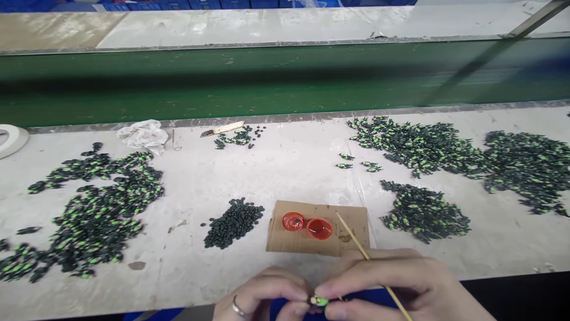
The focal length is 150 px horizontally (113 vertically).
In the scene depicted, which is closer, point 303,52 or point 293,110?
point 293,110

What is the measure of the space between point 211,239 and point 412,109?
58.4 centimetres

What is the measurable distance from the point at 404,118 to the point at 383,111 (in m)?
0.053

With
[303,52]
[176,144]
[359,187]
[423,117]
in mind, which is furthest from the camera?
[303,52]

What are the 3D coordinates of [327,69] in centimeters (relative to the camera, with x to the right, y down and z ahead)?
(13.2, -37.6, 46.8)

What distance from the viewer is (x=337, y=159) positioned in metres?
0.324

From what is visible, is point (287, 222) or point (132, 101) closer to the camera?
point (287, 222)

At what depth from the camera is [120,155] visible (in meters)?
0.317

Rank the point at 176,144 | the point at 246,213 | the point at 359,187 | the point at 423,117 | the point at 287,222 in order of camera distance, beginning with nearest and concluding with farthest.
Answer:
the point at 287,222, the point at 246,213, the point at 359,187, the point at 176,144, the point at 423,117

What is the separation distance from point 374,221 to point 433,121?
0.348 metres

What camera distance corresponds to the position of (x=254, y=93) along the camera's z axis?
0.414 meters

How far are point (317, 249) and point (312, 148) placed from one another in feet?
0.779

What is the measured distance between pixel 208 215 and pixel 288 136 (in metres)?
0.258

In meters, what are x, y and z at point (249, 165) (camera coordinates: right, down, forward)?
(-0.074, 0.014, 0.316)

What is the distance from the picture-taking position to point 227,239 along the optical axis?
10.02 inches

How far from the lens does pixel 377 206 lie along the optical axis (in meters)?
0.285

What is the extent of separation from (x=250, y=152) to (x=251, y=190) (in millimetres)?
104

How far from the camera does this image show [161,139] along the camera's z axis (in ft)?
1.077

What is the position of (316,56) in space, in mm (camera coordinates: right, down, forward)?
(103, -453, 490)

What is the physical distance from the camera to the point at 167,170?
310mm

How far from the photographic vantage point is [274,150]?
33.0 cm

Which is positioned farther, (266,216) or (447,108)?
(447,108)

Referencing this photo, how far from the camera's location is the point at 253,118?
14.59 inches
